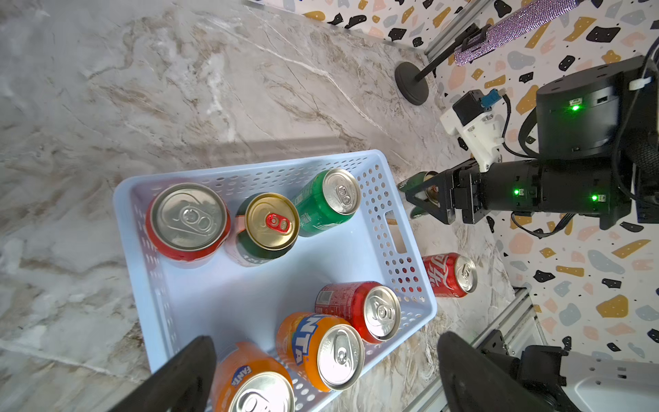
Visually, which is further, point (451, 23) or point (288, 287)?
point (451, 23)

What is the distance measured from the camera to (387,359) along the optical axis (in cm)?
38.2

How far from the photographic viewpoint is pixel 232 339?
0.914 feet

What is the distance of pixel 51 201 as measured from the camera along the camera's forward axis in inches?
9.18

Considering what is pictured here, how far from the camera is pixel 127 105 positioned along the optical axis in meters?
0.28

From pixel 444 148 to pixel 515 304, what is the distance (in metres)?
0.43

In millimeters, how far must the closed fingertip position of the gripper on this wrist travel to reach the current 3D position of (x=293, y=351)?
172

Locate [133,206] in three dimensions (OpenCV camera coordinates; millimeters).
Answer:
(-167, -7, 201)

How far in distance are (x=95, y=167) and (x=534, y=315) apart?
38.31 inches

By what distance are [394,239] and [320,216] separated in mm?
179

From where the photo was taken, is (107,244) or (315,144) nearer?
(107,244)

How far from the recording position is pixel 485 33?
1.444ft

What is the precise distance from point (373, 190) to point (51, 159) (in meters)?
0.39

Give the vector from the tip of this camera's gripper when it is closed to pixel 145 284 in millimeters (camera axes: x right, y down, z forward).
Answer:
(-149, 4, 96)

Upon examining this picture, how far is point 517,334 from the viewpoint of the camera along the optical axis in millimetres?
579

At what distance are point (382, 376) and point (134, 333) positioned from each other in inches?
13.53

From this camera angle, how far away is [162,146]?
294 millimetres

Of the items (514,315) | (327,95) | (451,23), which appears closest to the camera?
(327,95)

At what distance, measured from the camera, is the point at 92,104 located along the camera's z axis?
268 mm

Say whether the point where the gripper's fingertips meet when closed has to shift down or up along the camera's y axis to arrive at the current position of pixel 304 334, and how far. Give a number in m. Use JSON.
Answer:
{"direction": "down", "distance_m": 0.064}

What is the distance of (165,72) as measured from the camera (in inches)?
12.45

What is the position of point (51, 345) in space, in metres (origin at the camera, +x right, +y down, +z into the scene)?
(-0.251, 0.112, 0.211)

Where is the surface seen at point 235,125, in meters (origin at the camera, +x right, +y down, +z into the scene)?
(-0.136, -0.126, 0.348)

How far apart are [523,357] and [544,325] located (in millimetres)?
323

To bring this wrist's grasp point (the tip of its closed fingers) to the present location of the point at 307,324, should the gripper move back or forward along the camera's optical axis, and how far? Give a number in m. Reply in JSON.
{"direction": "forward", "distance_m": 0.150}

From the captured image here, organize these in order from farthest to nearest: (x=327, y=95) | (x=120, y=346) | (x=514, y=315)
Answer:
(x=514, y=315), (x=327, y=95), (x=120, y=346)
